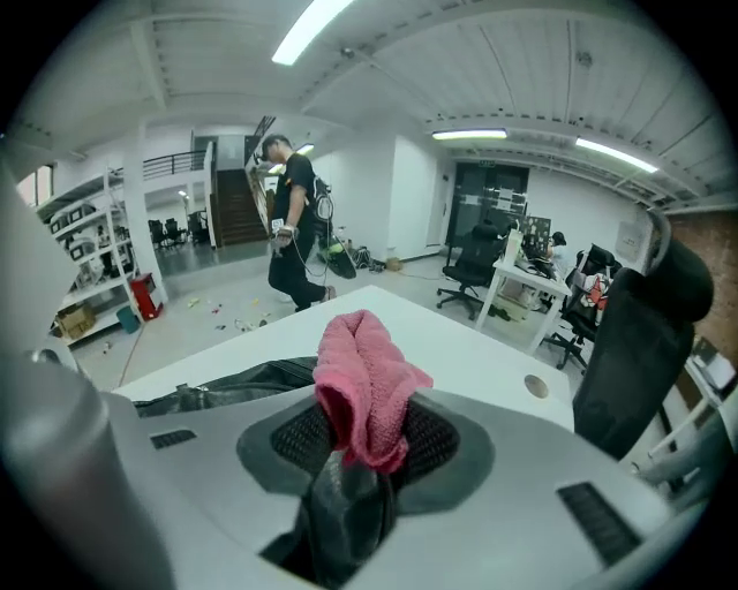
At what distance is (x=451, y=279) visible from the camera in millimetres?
2972

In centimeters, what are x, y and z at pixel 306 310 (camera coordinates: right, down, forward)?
(-15.4, 2.7, 42.7)

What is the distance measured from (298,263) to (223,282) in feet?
7.029

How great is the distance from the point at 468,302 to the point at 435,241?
2.768m

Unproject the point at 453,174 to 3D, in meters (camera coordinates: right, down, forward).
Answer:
(2.286, -3.327, 3.751)

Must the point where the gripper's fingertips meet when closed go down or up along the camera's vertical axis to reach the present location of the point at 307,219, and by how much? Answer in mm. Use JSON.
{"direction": "up", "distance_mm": 600}

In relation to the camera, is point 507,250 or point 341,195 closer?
point 507,250

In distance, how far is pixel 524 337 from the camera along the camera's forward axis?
61.80 inches

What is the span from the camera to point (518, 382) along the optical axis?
24.8cm

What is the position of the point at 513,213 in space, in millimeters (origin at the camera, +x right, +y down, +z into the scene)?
(3446, -2037, 3142)

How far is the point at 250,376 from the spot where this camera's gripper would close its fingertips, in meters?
0.174

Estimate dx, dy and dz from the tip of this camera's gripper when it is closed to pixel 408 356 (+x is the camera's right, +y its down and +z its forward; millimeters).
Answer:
(85, 53, 208)

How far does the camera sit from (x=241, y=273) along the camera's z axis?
2.653m

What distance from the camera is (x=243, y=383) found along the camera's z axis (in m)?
0.179

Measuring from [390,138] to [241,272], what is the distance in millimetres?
3428

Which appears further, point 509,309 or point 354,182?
point 354,182

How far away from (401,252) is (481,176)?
3.009 m

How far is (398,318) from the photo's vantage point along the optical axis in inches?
16.70

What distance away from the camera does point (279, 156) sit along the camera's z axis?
3.109ft

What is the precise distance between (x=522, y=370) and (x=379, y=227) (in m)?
3.137

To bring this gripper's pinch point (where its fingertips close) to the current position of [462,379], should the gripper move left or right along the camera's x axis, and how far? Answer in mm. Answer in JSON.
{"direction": "right", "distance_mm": 173}

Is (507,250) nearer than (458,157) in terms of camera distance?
Yes

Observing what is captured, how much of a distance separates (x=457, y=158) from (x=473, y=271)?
3470 millimetres

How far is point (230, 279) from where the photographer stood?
2.413m

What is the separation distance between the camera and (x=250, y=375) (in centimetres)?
19.3

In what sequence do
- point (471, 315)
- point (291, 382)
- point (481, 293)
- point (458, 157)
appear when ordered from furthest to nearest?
1. point (458, 157)
2. point (481, 293)
3. point (471, 315)
4. point (291, 382)

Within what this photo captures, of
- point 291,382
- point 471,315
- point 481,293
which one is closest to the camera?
point 291,382
